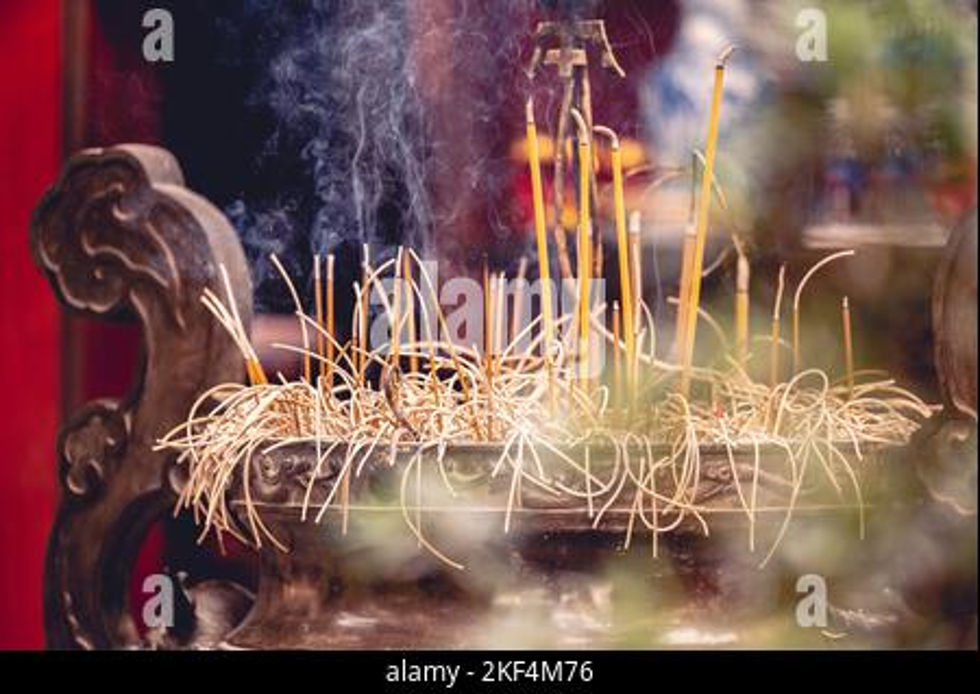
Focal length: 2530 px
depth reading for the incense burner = 1.50 metres
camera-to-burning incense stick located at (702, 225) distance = 1.56 metres
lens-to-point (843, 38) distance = 1.57 metres
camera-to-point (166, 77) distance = 1.61 metres
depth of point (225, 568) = 1.59 metres
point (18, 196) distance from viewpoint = 1.64 metres
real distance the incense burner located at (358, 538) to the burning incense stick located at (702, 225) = 0.29 metres
